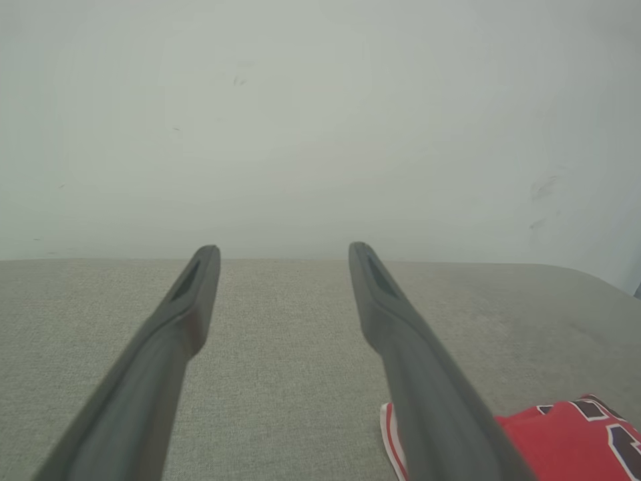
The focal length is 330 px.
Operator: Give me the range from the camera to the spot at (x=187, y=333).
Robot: The camera is 7.7cm from the spot at (x=187, y=333).
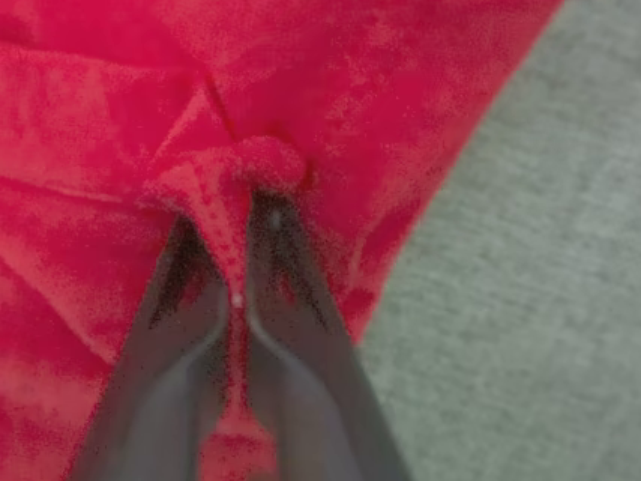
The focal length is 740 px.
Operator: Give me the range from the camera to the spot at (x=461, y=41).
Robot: The camera is 10.2cm from the spot at (x=461, y=41).
